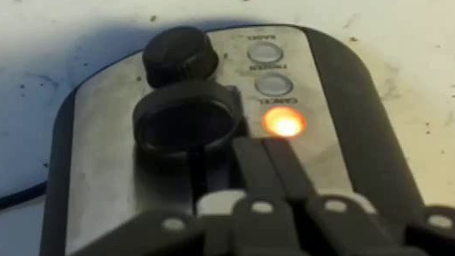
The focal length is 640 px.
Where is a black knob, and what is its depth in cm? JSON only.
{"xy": [180, 56], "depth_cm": 23.9}
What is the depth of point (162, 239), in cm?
11.5
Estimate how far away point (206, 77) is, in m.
0.241
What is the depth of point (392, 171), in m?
0.211
